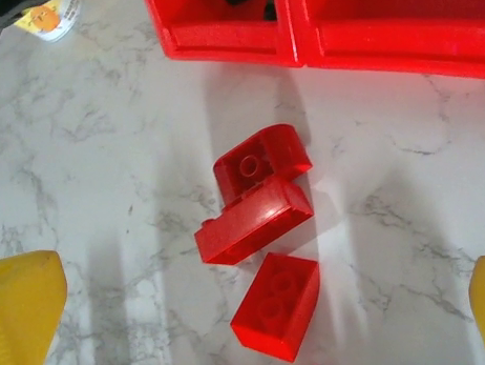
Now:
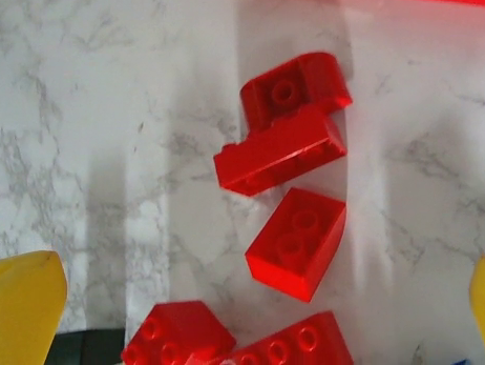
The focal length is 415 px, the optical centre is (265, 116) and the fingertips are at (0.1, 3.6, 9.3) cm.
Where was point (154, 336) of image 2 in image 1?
out of view
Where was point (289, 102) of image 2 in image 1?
[255, 175]
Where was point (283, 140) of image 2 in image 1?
[254, 210]
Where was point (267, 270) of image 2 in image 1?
[252, 337]
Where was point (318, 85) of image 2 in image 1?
[279, 156]
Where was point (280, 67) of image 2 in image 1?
[244, 144]
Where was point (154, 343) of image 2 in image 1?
out of view
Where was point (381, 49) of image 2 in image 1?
[332, 115]
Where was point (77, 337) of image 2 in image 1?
out of view
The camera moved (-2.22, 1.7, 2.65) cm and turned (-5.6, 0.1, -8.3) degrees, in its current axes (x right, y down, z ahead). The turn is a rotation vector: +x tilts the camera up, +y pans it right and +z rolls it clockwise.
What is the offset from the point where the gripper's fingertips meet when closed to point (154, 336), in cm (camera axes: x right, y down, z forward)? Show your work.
Match in image 1: out of view, so can't triangulate
Depth ≈ 19.1 cm
Right of the camera = (x − centre x) × depth / focal length = (154 − 265) × 19.1 / 415 = -5.1 cm
Down from the camera = (y − centre y) × depth / focal length = (336 − 116) × 19.1 / 415 = 10.1 cm
From the fingertips = (right, down, depth) − fingertips = (-5.1, 10.1, 19.1) − (0.1, 3.6, 9.3) = (-5.2, 6.5, 9.8) cm
If I closed now, would that point be between the fingertips? no
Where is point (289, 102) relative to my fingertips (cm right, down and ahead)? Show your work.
Match in image 1: (255, 175)
Lens distortion: small
With the camera's turn undone = (255, 175) rotated by (5.6, -0.1, 8.3) degrees = (249, 132)
Parallax in x = 249 − 289 = -40 px
Pixels from centre = 249 − 265 = -16 px
Depth = (focal length × move right − pixels from centre × move ahead) / parallax = (415 × (-2.22) − (-16) × 2.65) / (-40) = (-921.3 − (-42.4)) / (-40) = -878.9 / (-40) = 22.0 cm
Right of the camera = (x − centre x) × depth / focal length = (289 − 265) × 22.0 / 415 = 1.3 cm
Down from the camera = (y − centre y) × depth / focal length = (102 − 116) × 22.0 / 415 = -0.7 cm
From the fingertips = (right, down, depth) − fingertips = (1.3, -0.7, 22.0) − (0.1, 3.6, 9.3) = (1.2, -4.3, 12.7) cm
If I closed now, would that point be between the fingertips? no
